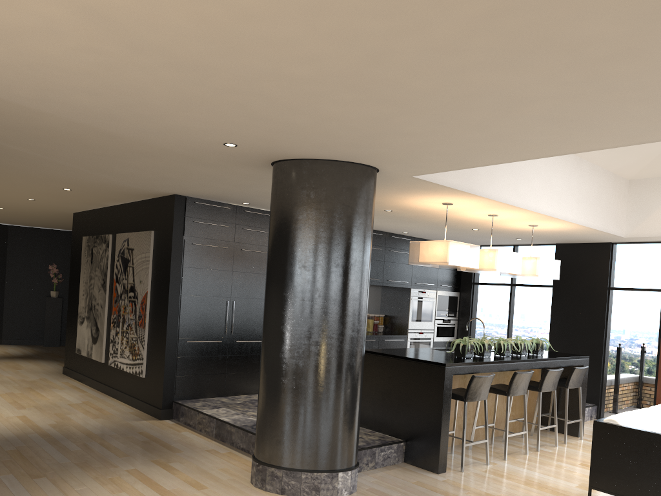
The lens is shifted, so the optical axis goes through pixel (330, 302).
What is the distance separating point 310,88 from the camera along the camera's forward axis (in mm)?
3009

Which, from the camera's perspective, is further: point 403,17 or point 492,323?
point 492,323

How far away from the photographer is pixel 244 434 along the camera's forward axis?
5.80 metres

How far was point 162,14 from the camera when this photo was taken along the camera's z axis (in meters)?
2.29

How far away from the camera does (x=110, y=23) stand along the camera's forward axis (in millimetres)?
2398

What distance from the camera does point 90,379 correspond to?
867 cm

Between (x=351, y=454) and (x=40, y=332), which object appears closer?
(x=351, y=454)

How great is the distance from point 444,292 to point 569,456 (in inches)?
176

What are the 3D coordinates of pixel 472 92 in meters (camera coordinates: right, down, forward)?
(0.72, -1.07, 2.90)

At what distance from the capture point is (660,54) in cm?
235

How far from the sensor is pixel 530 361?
6.51m

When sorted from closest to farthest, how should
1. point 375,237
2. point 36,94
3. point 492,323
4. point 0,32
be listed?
point 0,32 → point 36,94 → point 375,237 → point 492,323

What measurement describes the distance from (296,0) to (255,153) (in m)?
2.47

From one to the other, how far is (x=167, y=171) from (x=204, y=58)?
297 cm

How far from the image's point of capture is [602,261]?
8830 mm

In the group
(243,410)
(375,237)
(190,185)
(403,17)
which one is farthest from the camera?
(375,237)

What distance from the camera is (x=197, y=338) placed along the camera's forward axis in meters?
7.14

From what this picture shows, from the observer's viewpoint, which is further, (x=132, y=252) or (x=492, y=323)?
(x=492, y=323)

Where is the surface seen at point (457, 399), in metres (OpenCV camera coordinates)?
(1.27, 0.97, 5.72)

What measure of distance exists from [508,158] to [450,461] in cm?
324

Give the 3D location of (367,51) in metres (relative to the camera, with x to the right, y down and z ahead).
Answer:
(0.16, -1.10, 2.51)

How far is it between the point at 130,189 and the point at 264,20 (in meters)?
4.95

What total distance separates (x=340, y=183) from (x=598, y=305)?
598cm
